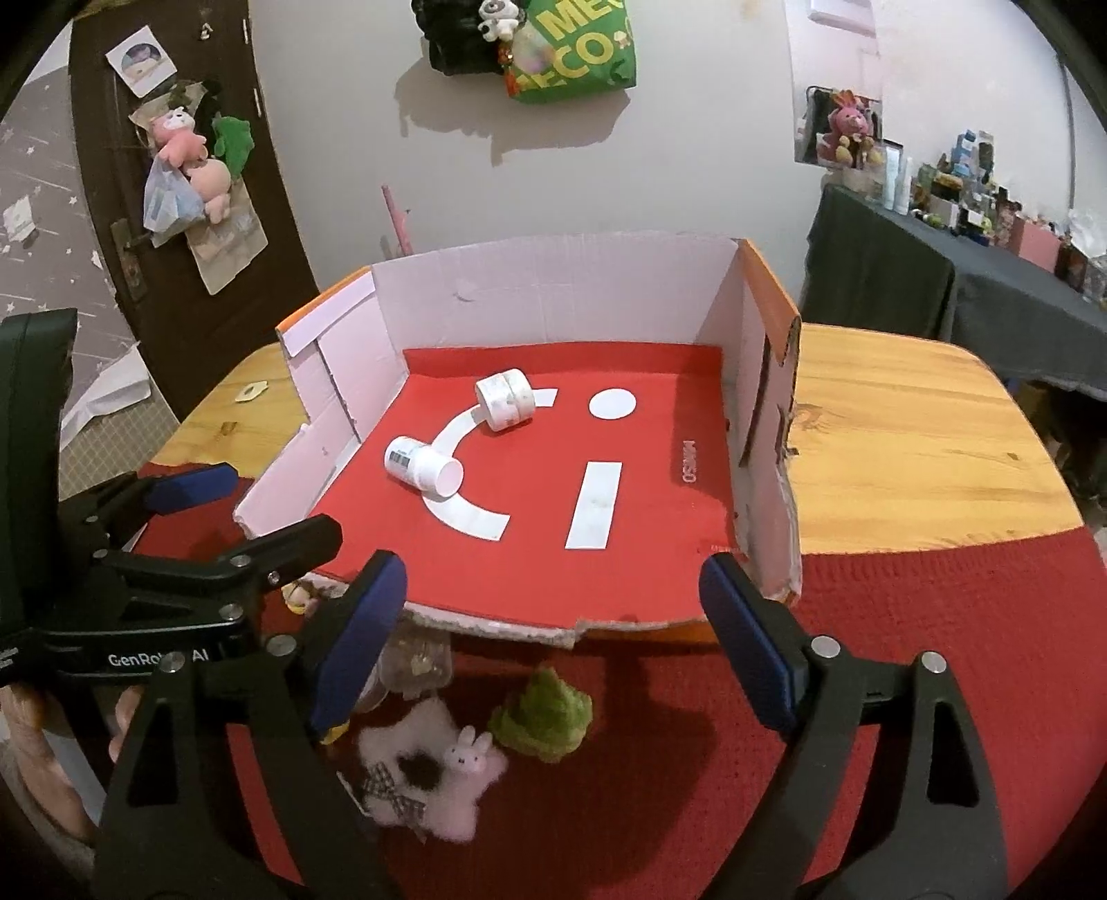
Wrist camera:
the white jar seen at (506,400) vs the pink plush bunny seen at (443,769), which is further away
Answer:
The white jar lies farther out.
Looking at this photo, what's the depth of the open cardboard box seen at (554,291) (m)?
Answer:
The open cardboard box seen at (554,291) sits about 0.290 meters away.
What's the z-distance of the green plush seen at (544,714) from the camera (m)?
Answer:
I'd say 0.132 meters.
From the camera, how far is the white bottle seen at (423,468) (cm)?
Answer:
Approximately 23.7 centimeters.
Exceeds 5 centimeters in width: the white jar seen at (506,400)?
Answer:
no
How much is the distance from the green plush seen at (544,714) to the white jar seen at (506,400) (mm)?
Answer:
roughly 187 millimeters
